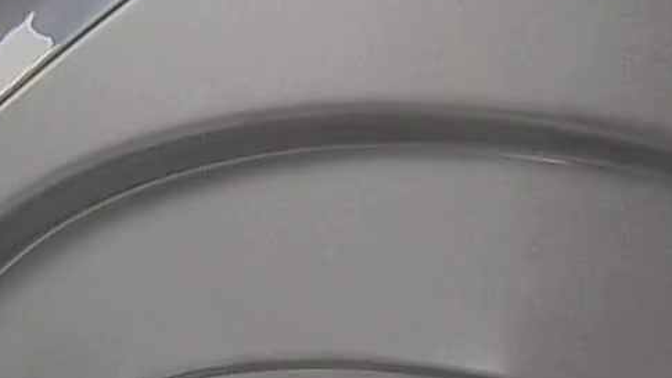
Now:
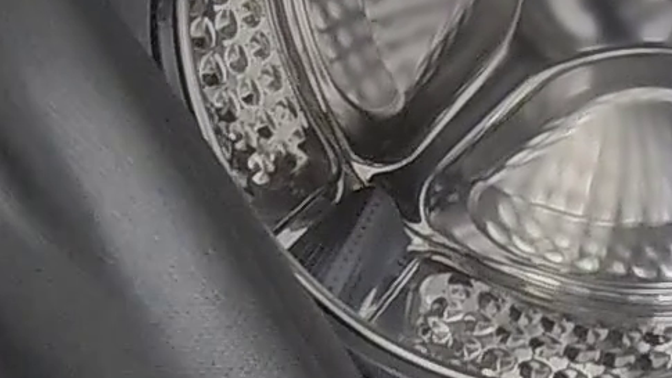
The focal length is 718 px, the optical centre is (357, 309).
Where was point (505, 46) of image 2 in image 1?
out of view
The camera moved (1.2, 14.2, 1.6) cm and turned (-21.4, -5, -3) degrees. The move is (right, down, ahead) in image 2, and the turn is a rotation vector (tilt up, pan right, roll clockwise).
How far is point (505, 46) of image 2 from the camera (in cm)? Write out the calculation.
In image 1: out of view, so can't triangulate
Depth by eye ≈ 47.7 cm
